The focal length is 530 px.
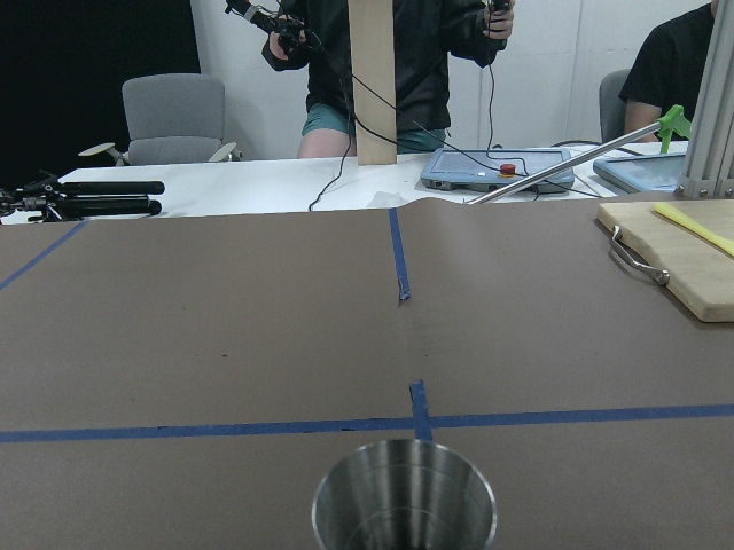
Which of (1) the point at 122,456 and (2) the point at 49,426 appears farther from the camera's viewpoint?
(2) the point at 49,426

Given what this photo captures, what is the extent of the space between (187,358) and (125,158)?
2.086 metres

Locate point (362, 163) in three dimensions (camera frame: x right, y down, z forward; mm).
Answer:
(-11, -274, 1272)

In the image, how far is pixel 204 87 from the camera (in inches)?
84.54

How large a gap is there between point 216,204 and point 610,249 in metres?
0.767

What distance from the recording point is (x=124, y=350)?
0.426 m

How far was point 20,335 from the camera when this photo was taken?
0.454 meters

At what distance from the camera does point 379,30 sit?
114.6 centimetres

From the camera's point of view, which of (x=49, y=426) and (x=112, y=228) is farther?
(x=112, y=228)

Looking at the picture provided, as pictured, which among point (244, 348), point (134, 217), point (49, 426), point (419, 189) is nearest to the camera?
point (49, 426)

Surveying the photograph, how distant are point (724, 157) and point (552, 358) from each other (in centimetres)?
42.8

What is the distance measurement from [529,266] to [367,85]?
0.809 meters

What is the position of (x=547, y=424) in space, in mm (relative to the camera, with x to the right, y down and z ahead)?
(111, 91, 329)

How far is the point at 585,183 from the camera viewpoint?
1.059m

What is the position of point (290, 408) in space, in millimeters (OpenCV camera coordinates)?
(-51, 87, 354)

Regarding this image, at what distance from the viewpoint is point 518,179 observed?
1.014 m

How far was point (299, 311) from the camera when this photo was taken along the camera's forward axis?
0.466 meters

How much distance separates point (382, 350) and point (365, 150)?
921mm

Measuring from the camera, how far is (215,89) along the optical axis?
2.146 metres

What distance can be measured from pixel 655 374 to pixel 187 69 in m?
2.311

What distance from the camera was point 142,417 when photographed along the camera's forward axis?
35.3 cm

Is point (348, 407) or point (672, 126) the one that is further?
point (672, 126)

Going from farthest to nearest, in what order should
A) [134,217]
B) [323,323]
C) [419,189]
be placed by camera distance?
[419,189] > [134,217] > [323,323]
